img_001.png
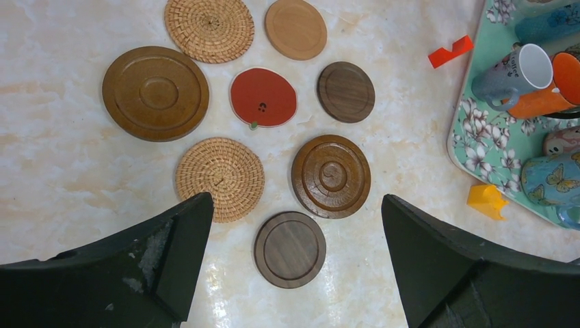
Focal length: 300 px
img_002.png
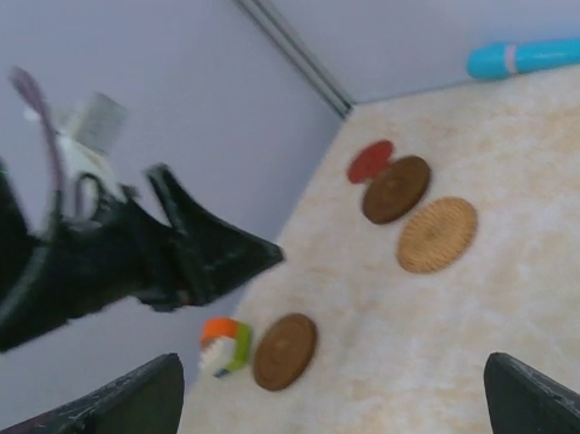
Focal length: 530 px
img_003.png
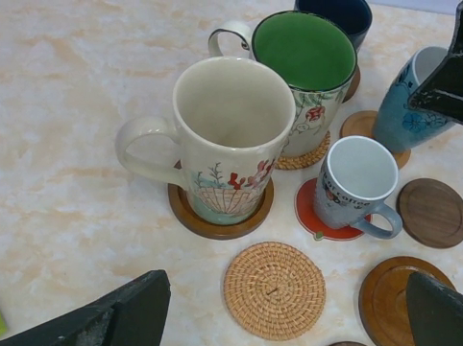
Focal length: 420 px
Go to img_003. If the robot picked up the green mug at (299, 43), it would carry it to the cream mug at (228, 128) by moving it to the left in the frame.
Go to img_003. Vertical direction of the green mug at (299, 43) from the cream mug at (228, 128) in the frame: up
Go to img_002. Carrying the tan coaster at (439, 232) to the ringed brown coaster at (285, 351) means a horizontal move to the left in the frame.
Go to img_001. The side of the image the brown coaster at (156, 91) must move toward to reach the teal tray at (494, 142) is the right.
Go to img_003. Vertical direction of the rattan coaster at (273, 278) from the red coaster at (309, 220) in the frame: down
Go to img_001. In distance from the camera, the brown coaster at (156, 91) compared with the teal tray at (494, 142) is closer.
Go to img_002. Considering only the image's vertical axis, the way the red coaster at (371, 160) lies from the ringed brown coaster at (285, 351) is up.
